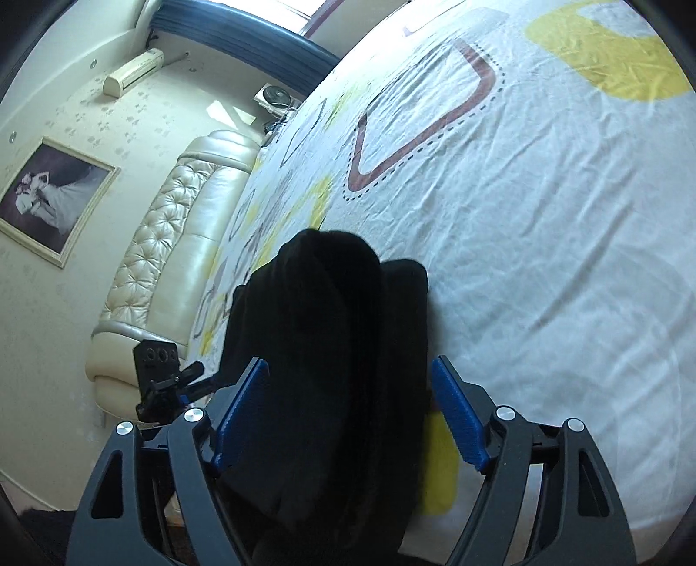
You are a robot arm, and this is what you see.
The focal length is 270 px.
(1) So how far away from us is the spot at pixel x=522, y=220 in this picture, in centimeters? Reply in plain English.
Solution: The spot at pixel x=522, y=220 sits about 10.5 cm away.
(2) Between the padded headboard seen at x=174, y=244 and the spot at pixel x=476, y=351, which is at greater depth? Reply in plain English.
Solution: The padded headboard seen at x=174, y=244, it's more distant.
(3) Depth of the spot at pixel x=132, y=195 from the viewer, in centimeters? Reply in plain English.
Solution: Its depth is about 133.3 cm.
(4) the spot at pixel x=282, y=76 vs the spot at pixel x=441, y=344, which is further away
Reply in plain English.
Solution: I'd go with the spot at pixel x=282, y=76.
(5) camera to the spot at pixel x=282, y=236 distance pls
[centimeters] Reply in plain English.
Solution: 36.8 cm.
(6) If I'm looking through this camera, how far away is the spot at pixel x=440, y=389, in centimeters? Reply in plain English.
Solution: That's 9.5 cm.
